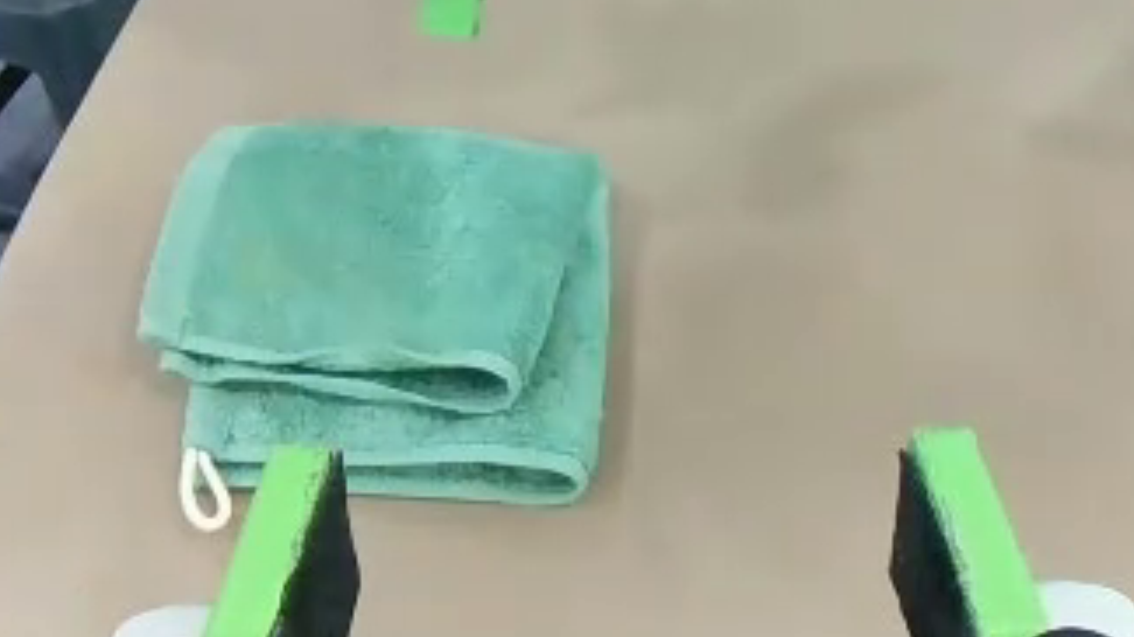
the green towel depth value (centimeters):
49.8
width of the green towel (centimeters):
19.6
